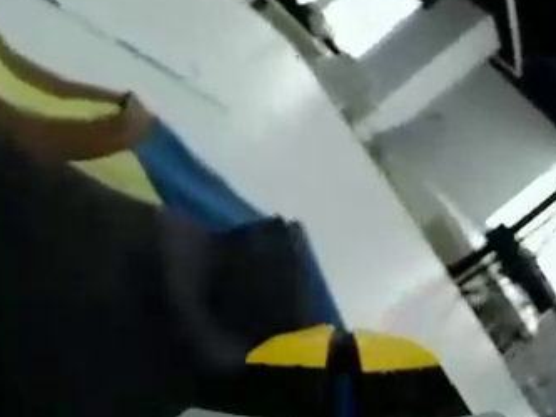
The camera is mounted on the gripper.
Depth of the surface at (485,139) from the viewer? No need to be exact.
The z-distance from the camera to the surface at (485,139) is 12 ft.
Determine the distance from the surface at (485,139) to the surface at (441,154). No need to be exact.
Straight-line distance, the surface at (485,139) to the surface at (441,154): 2 ft.
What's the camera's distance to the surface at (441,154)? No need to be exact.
The surface at (441,154) lies at roughly 13 ft from the camera.
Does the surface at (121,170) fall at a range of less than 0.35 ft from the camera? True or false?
false
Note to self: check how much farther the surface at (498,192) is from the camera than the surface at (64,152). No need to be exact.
Behind the surface at (64,152), at a greater camera distance, sits the surface at (498,192), by 11 ft.
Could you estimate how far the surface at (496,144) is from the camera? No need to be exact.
The distance from the camera to the surface at (496,144) is 12 ft.
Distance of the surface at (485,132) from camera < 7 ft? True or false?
false
